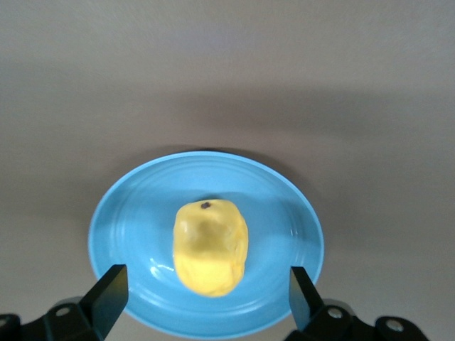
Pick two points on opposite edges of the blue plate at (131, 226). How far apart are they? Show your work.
Actual size ≈ 19.5 cm
Edges: (89, 245), (323, 245)
Size in pixels = 323 - 89 = 234 px
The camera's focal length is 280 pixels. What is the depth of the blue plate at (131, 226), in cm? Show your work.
Distance from the camera = focal length × actual size / size in pixels = 280 × 19.5 / 234 = 23.3 cm
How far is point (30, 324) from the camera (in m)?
0.106
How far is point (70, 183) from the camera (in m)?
0.232
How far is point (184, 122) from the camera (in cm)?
21.3
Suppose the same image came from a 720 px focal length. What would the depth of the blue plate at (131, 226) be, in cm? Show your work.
Distance from the camera = focal length × actual size / size in pixels = 720 × 19.5 / 234 = 60.0 cm
